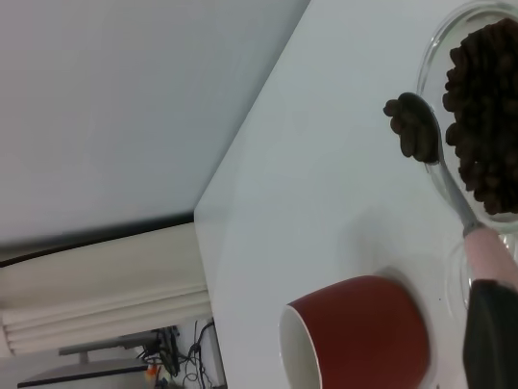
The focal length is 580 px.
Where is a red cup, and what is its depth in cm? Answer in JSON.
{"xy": [356, 333], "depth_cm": 39.2}
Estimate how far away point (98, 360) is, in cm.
203.1
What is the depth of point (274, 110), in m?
0.63
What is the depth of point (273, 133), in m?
0.64
